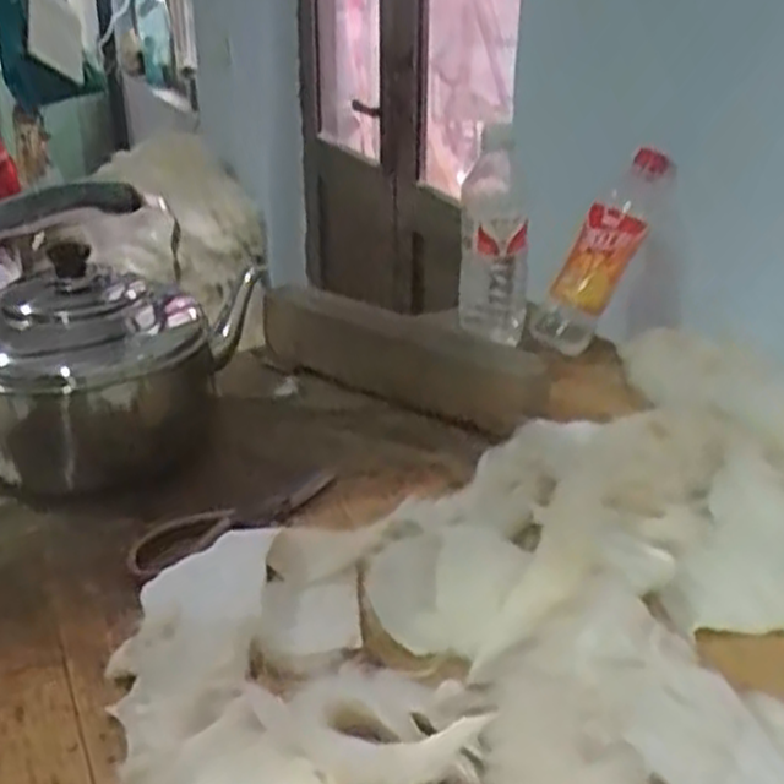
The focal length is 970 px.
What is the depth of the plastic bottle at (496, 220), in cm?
98.3
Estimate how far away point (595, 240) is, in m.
0.947
